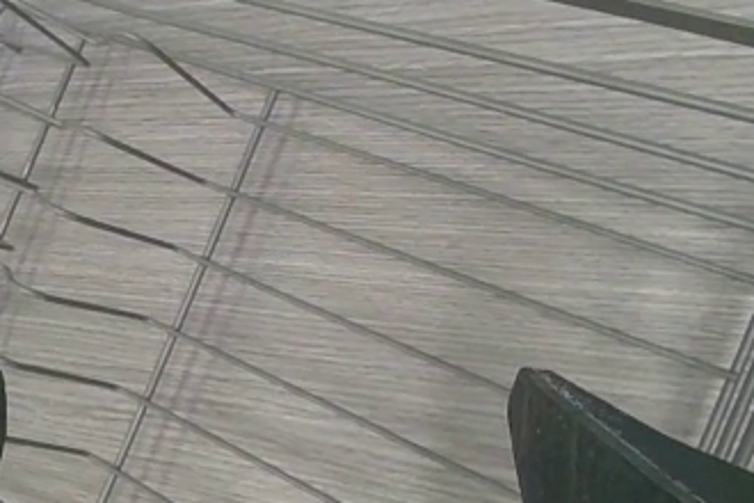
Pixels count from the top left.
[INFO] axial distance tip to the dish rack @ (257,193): 19 centimetres
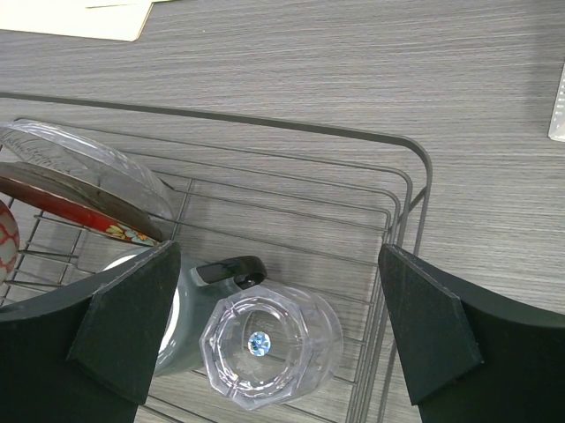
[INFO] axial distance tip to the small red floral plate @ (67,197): 7 centimetres
